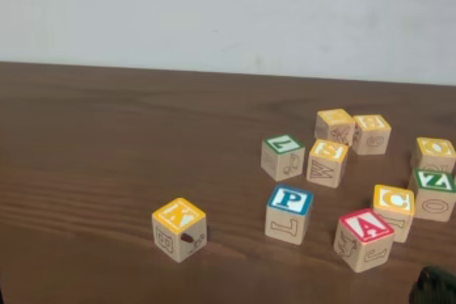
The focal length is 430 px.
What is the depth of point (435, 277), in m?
0.087
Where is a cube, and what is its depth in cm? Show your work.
Location: (364, 233)
Edge pixels: (341, 218), (385, 261)
Size in pixels = sqrt((385 - 341)^2 + (261 - 218)^2) = 62 px
Physical size ≈ 4.3 cm
Distance = focal length * physical size / size in pixels = 430 * 4.3 / 62 = 29.8 cm
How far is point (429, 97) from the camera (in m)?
0.544
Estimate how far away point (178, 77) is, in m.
0.616
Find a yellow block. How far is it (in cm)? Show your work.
Location: (178, 214)
Edge pixels: (163, 225), (193, 206)
Size in pixels = sqrt((193 - 163)^2 + (225 - 206)^2) = 36 px
Physical size ≈ 2.7 cm
Distance = focal length * physical size / size in pixels = 430 * 2.7 / 36 = 32.2 cm
